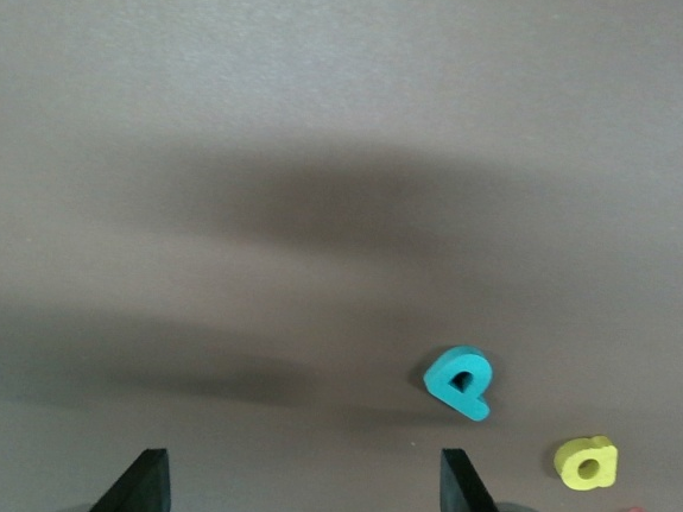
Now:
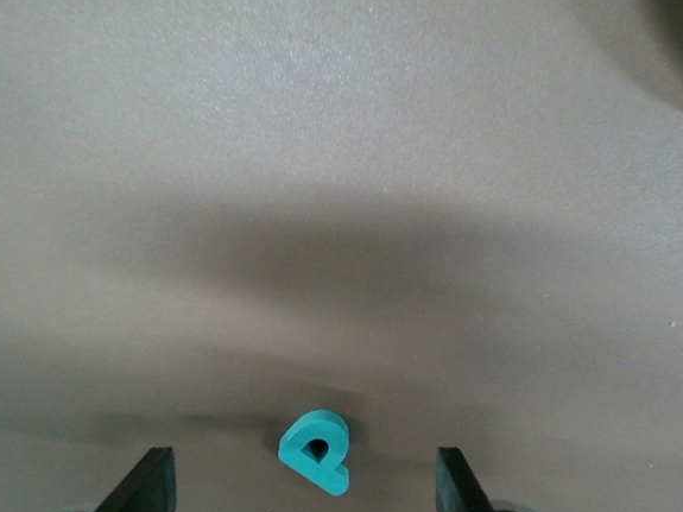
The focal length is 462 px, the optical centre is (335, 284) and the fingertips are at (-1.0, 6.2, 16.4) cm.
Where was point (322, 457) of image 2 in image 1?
[465, 387]
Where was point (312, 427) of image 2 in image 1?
[459, 361]
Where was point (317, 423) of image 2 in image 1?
[463, 358]
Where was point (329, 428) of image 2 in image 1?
[473, 361]
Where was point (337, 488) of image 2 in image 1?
[479, 415]
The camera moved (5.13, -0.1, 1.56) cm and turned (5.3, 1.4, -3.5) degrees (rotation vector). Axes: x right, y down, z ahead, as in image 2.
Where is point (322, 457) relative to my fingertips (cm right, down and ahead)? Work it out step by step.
Match in image 1: (465, 387)
Lens distortion: small
Corrected for the turn = (465, 387) rotated by (-5.3, -1.4, 3.5) degrees = (448, 440)
Disparity in x = 448 - 322 = 126 px
Pixels from centre = 448 - 335 = 113 px
Depth = (focal length * move right - pixels from centre * move ahead) / disparity = (462 * 5.13 - 113 * 1.56) / 126 = (2370.06 - 176.28) / 126 = 2193.78 / 126 = 17.4 cm
Right of the camera = (x - centre x) * depth / focal length = (322 - 335) * 17.4 / 462 = -0.5 cm
Down from the camera = (y - centre y) * depth / focal length = (457 - 284) * 17.4 / 462 = 6.5 cm
From the fingertips = (right, down, depth) - fingertips = (-0.5, 6.5, 17.4) - (-1.0, 6.2, 16.4) = (0.5, 0.3, 1.0) cm
If I closed now, would that point be between the fingertips? maybe
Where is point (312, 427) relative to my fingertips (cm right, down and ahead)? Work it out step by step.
Match in image 1: (459, 361)
Lens distortion: small
Corrected for the turn = (459, 361) rotated by (-5.3, -1.4, 3.5) degrees = (443, 412)
Disparity in x = 443 - 312 = 131 px
Pixels from centre = 443 - 335 = 108 px
Depth = (focal length * move right - pixels from centre * move ahead) / disparity = (462 * 5.13 - 108 * 1.56) / 131 = (2370.06 - 168.48) / 131 = 2201.58 / 131 = 16.8 cm
Right of the camera = (x - centre x) * depth / focal length = (312 - 335) * 16.8 / 462 = -0.8 cm
Down from the camera = (y - centre y) * depth / focal length = (427 - 284) * 16.8 / 462 = 5.2 cm
From the fingertips = (right, down, depth) - fingertips = (-0.8, 5.2, 16.8) - (-1.0, 6.2, 16.4) = (0.2, -1.0, 0.4) cm
If I closed now, would that point be between the fingertips? yes
